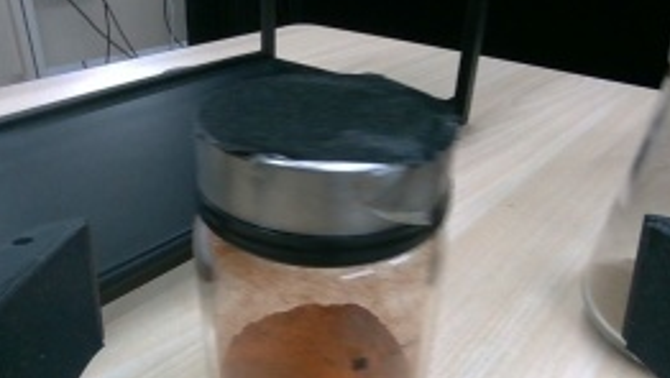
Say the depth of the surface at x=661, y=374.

It's roughly 8.8 centimetres from the lens.

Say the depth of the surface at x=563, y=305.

22.5 centimetres or so.

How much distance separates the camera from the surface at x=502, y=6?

Approximately 100.1 centimetres.

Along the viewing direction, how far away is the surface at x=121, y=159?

32.7 centimetres from the camera.

